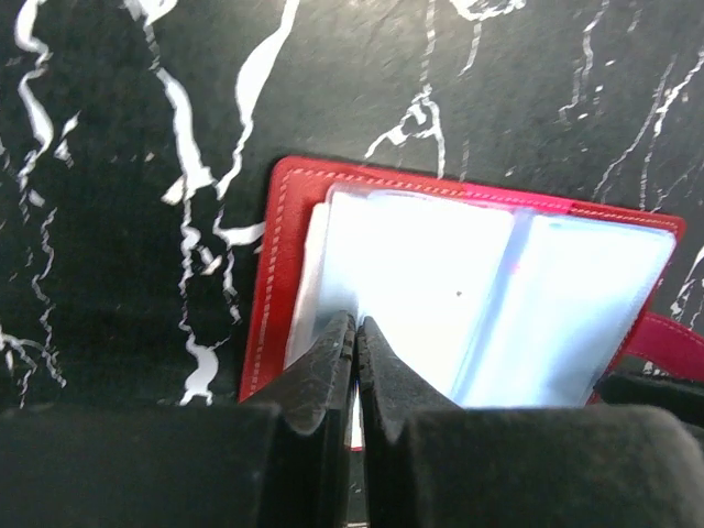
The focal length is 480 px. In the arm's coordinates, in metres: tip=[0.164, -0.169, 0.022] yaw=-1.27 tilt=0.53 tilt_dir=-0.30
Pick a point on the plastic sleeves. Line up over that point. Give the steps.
Plastic sleeves: at (422, 276)
Spot straight below the gripper: (347, 312)
Error right in the picture ~ 0.023 m
Error up in the picture ~ 0.013 m
Picture right, in the arm's axes = (cos(yaw), sin(yaw)) = (cos(-1.27), sin(-1.27)) = (0.296, -0.955)
Picture up, in the arm's axes = (-sin(yaw), cos(yaw)) = (0.955, 0.296)
Move = error right * picture right + error up * picture up = 0.023 * (0.296, -0.955) + 0.013 * (0.955, 0.296) = (0.019, -0.018) m
Goal = tip + move = (0.164, -0.169) + (0.019, -0.018) = (0.183, -0.187) m
Distance to move = sqrt(0.019**2 + (-0.018)**2) = 0.026 m
Lined up before the move (within 0.02 m)? 0.026 >= 0.02, so no
